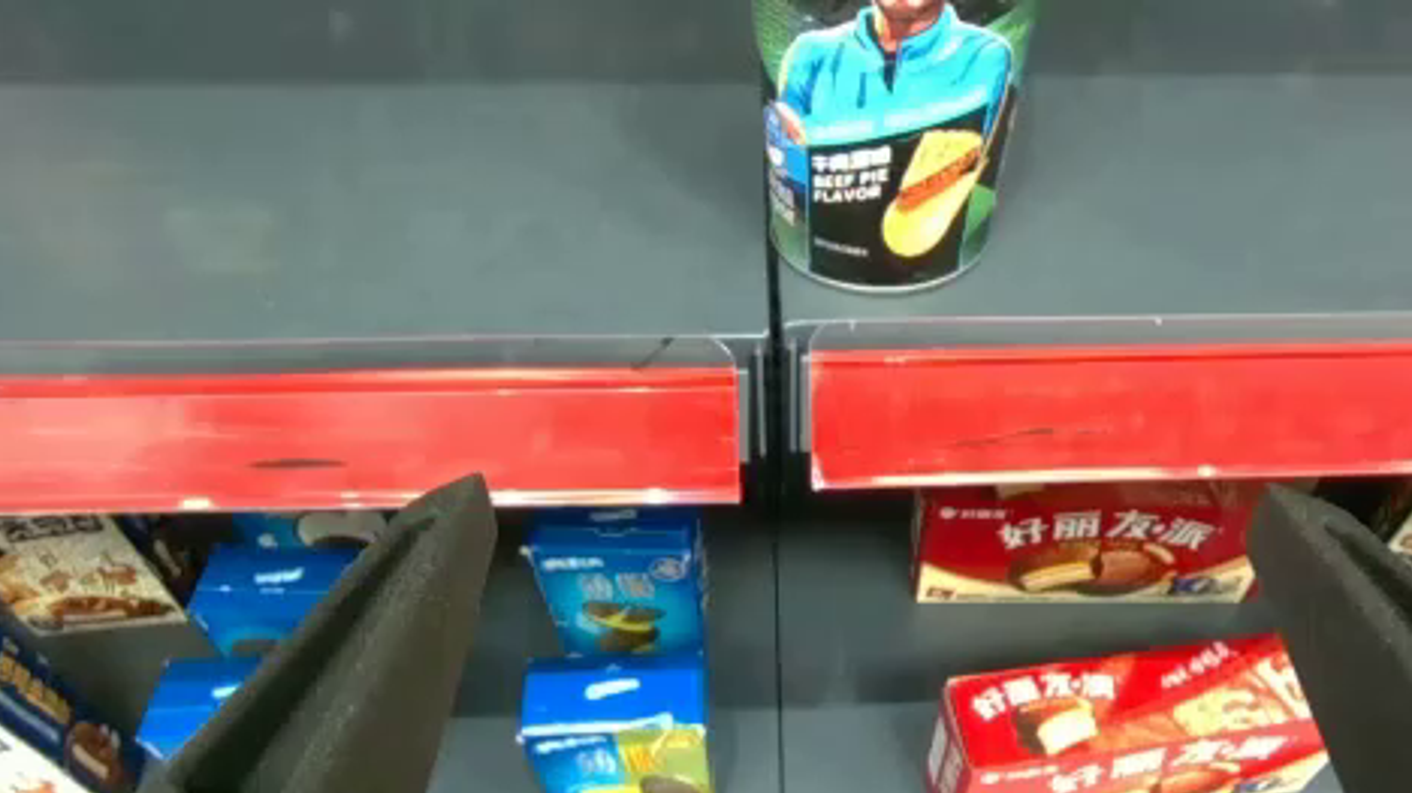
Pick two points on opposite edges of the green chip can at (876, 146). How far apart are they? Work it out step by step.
Physical span ~ 6.2 cm
Opposite edges: (764, 146), (1006, 146)
Span in the image = 1006 - 764 = 242 px
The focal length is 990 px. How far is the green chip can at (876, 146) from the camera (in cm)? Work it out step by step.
Distance = focal length * physical span / span in the image = 990 * 6.2 / 242 = 25.4 cm
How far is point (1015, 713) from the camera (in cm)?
51.6
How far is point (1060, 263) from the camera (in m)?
0.288
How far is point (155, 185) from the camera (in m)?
0.327
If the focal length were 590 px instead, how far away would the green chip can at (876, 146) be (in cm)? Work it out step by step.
Distance = focal length * physical span / span in the image = 590 * 6.2 / 242 = 15.1 cm
